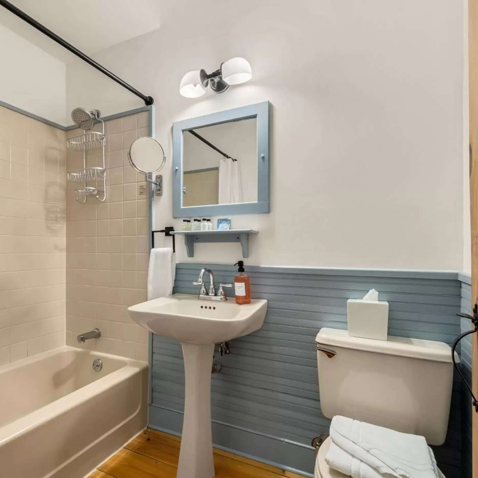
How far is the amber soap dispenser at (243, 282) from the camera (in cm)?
162.8
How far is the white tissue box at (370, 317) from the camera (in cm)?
131.7
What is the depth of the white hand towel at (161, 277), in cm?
184.6
